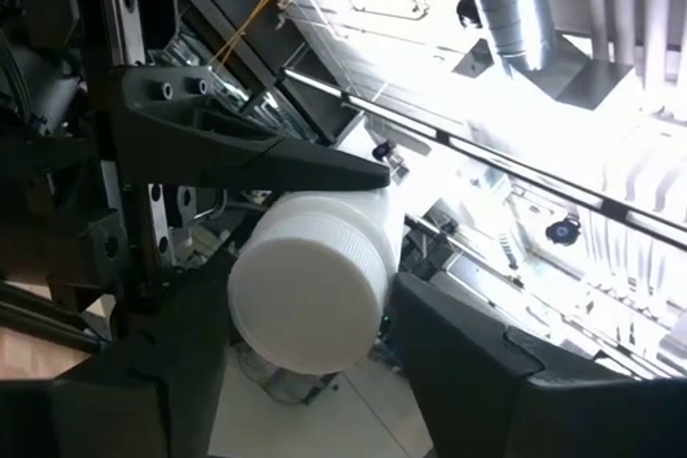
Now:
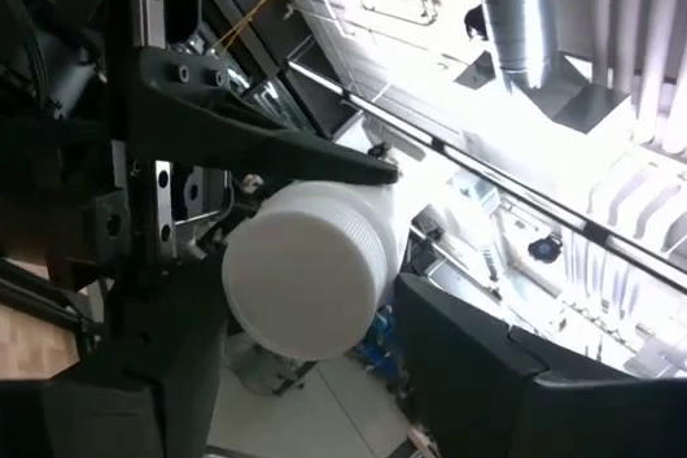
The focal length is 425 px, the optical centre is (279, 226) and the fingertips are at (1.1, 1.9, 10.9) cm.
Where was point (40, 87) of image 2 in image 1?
[23, 103]
